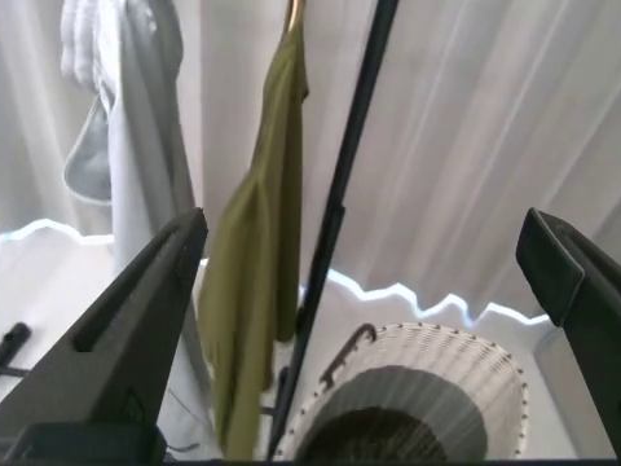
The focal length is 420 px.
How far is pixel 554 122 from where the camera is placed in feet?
3.478

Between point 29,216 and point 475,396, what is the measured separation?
1474 mm

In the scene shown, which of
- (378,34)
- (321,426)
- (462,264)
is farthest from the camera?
(462,264)

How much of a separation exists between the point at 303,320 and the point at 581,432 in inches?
42.09

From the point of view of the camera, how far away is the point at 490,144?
1120 mm

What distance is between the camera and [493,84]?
40.05 inches

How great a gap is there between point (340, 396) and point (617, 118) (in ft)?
3.283

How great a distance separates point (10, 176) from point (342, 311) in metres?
1.140

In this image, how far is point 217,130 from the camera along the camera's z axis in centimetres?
115.2

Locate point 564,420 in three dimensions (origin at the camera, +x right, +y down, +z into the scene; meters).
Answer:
(0.814, 0.598, 1.274)

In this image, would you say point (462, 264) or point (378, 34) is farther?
point (462, 264)

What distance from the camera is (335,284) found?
1.515 m

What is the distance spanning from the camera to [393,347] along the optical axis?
840 mm

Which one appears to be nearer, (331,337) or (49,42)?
(49,42)

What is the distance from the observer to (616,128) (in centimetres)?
105.9

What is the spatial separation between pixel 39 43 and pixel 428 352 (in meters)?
1.210

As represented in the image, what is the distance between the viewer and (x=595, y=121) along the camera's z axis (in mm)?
1049

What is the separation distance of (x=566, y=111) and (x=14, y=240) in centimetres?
168.7

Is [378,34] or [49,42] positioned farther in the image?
[49,42]

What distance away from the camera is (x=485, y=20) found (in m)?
0.929

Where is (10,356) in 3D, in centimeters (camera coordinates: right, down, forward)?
(-76.7, 31.7, 109.9)

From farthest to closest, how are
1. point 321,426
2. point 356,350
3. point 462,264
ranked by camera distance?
point 462,264 > point 321,426 > point 356,350

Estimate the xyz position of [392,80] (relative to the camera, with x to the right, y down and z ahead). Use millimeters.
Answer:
(211, -387, 1046)
